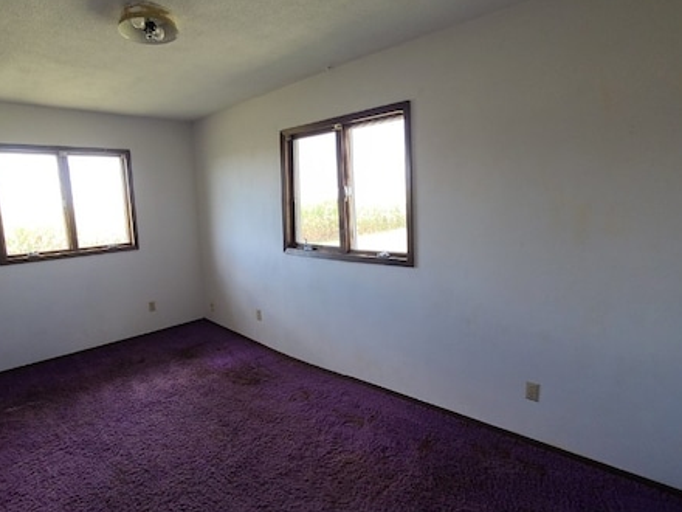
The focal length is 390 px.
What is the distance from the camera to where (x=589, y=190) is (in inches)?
80.5

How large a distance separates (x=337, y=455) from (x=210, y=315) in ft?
9.81

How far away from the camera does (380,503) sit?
1.89m

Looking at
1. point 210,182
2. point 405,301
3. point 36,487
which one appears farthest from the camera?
point 210,182

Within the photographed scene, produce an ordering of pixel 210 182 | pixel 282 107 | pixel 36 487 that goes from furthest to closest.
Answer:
pixel 210 182 > pixel 282 107 > pixel 36 487

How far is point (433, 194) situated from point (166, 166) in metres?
3.14

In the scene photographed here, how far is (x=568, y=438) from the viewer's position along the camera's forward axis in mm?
2225

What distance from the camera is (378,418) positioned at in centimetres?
263

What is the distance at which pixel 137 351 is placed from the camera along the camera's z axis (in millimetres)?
3798

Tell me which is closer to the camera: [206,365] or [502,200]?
[502,200]

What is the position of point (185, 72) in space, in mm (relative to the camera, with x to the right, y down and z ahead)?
(-1132, -1314, 2755)

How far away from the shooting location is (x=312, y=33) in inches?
90.6

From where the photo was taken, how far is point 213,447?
2.28m

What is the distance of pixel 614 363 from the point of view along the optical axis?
206 centimetres

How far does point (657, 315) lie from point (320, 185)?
7.49ft

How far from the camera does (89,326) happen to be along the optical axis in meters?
3.80

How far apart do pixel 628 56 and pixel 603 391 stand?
5.19ft

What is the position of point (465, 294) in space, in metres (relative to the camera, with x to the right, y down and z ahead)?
(0.74, 0.23, 2.49)

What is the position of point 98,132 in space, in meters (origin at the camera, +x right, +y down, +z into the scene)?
(-2.43, -1.22, 3.73)

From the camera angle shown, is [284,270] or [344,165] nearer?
[344,165]

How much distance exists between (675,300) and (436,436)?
1379mm

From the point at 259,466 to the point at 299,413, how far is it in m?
0.58

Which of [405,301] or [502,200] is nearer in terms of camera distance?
[502,200]
